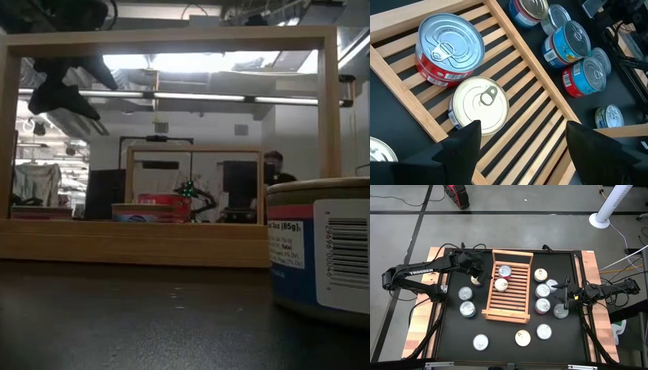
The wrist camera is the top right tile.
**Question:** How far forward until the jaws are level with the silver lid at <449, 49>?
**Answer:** 14.0 cm along the approach axis.

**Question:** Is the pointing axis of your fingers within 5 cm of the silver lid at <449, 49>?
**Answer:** no

